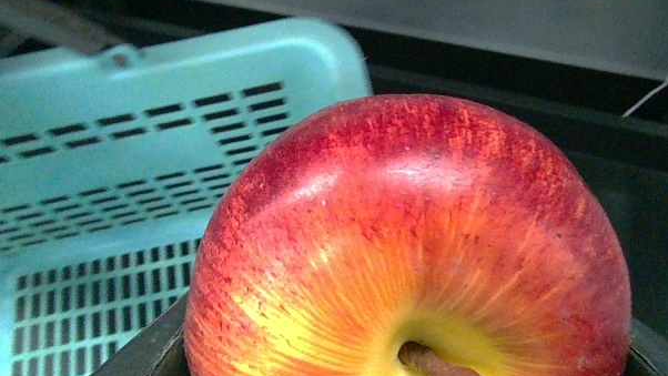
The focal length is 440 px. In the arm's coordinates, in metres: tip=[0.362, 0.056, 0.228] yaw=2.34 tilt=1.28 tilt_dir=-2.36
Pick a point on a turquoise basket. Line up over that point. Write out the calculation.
Turquoise basket: at (127, 141)
Where the gripper would land: (390, 289)
Gap right in the image ≈ -0.159 m
Gap up in the image ≈ 0.165 m
Image right, in the arm's axes = (cos(yaw), sin(yaw)) = (cos(2.34), sin(2.34)) = (-0.696, 0.718)
Image up, in the arm's axes = (-sin(yaw), cos(yaw)) = (-0.718, -0.696)
Move = gap right × image right + gap up × image up = -0.159 × (-0.696, 0.718) + 0.165 × (-0.718, -0.696) = (-0.008, -0.229) m
Target = tip + move = (0.362, 0.056) + (-0.008, -0.229) = (0.354, -0.173) m
Length of the move = √((-0.008)² + (-0.229)²) = 0.229 m
Lined up already (within 0.02 m)? 0.229 ≥ 0.02, so no
